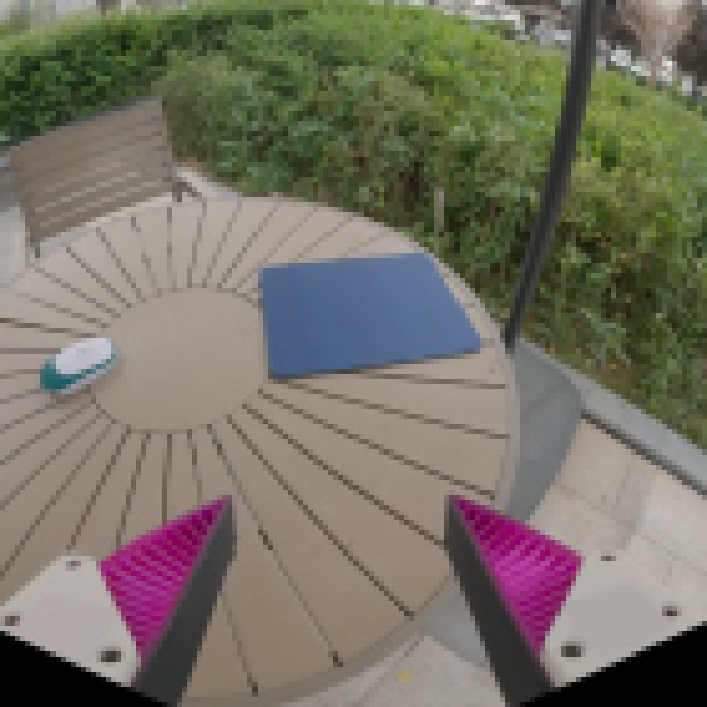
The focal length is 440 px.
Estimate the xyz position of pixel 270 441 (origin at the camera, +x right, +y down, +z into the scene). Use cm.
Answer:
(-8.1, 8.7, 42.1)

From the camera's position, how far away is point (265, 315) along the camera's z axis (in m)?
0.540

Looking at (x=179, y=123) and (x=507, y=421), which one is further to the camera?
(x=179, y=123)

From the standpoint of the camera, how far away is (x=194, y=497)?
0.371 meters

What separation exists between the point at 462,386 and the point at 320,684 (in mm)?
340

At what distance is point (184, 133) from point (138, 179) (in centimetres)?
177.3

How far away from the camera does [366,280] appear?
603mm

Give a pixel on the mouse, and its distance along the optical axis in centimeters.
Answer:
(83, 361), 43.8 centimeters

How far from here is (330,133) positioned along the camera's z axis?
1985mm

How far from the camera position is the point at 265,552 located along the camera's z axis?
0.343m

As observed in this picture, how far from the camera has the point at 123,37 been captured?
91.72 inches

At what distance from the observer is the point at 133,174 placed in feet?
3.399

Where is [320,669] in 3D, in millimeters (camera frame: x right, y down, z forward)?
(-23, 243, 273)

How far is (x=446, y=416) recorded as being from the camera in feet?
1.492

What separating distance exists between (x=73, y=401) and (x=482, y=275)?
1572mm

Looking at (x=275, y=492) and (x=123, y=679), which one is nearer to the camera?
(x=123, y=679)

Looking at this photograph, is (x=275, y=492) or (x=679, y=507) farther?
(x=679, y=507)

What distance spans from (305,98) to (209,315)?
2.032 m

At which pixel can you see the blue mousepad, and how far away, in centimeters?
(371, 310), 55.8 centimeters
